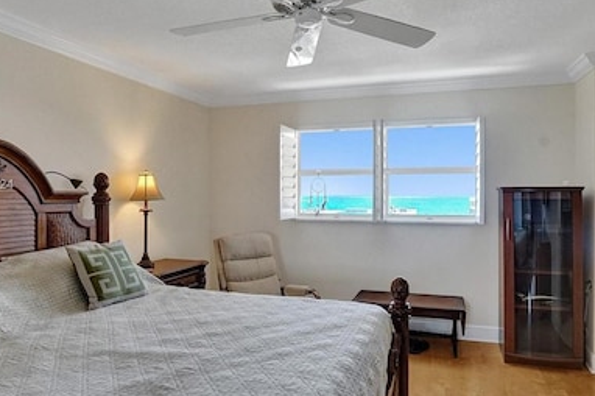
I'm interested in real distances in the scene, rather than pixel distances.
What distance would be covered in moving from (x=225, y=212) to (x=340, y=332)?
318cm

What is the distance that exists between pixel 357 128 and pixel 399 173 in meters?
0.62

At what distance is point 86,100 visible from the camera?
11.2 ft

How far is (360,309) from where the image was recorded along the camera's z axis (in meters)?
2.40

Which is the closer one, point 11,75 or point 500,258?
point 11,75

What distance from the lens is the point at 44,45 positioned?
9.99 ft

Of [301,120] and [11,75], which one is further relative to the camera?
[301,120]

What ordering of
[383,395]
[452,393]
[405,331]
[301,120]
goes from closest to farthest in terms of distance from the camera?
1. [383,395]
2. [405,331]
3. [452,393]
4. [301,120]

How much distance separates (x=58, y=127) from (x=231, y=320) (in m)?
1.95

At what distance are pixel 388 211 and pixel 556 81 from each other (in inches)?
74.7

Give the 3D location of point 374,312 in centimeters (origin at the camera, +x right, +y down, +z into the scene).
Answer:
(41, 60, 237)

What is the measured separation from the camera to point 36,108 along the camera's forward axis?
3.02 metres

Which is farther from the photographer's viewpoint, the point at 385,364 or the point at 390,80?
the point at 390,80

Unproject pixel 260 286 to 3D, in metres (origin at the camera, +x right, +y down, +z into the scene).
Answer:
(-0.33, 0.82, 4.25)

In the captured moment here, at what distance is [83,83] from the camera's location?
3.37 m

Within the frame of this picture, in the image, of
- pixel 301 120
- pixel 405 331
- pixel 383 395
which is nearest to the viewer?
pixel 383 395

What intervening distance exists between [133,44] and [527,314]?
3.74 metres

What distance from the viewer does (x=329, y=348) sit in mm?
1824

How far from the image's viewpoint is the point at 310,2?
6.04 ft

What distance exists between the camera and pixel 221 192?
5.02 meters

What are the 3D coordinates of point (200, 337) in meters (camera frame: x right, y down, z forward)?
(-0.42, 0.61, 2.00)

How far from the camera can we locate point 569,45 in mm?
3134

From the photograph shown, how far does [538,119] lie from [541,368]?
212 cm
